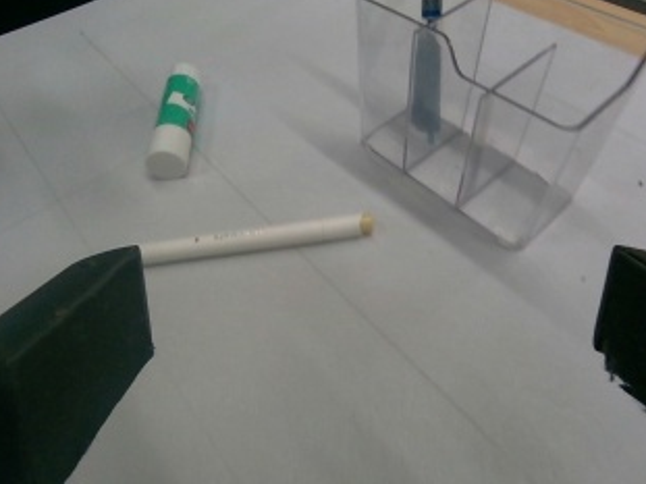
Question: please estimate depth for the white stick at column 350, row 227
I need it in centimeters. Roughly is fine. Digits only.
Answer: 26

Question: From where this photo was taken, how far away is the glue stick at column 179, row 104 (centimeters)? Roughly is fine. Digits only.
Answer: 30

Question: check: width of the glue stick at column 179, row 104 < 1.3 cm?
Answer: No.

Question: Give the 3D distance separating the white stick at column 350, row 227 and the glue stick at column 179, row 104. I need it in centimeters. Roughly is fine. Digits only.
Answer: 15

